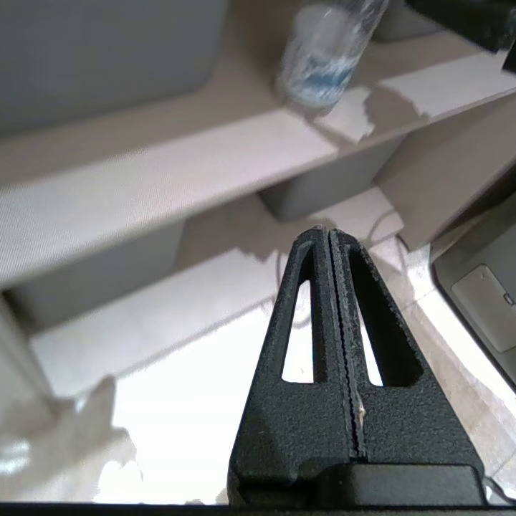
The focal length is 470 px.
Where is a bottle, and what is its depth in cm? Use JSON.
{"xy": [335, 24], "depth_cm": 40.6}
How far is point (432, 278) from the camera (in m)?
1.017
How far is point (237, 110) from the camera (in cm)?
49.4
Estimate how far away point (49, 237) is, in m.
0.370
